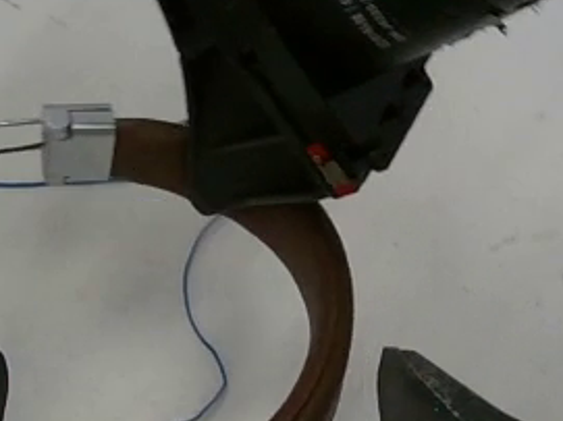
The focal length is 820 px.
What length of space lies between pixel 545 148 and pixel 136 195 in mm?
233

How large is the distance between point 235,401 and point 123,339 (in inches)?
2.59

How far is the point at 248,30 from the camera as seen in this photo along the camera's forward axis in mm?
224

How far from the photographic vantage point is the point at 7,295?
1.363 ft

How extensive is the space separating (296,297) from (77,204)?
130 millimetres

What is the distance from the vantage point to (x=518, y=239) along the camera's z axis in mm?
451

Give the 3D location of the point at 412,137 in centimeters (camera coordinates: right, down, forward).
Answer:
(7.4, -4.1, 47.8)

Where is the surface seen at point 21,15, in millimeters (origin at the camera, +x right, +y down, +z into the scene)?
(-161, -120, 503)

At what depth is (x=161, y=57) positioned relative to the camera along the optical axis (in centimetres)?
49.5

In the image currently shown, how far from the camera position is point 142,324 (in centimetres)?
41.3

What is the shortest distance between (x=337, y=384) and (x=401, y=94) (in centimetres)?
9.2

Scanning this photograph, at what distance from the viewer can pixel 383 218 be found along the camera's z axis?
45.2 centimetres

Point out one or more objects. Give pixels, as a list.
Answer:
- thin blue cable (223, 384)

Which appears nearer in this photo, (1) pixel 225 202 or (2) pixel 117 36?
(1) pixel 225 202

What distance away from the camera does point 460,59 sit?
50.7 cm

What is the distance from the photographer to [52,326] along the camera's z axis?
41.0cm

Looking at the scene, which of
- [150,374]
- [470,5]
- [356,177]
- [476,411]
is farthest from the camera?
[150,374]

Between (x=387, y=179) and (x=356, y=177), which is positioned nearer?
(x=356, y=177)
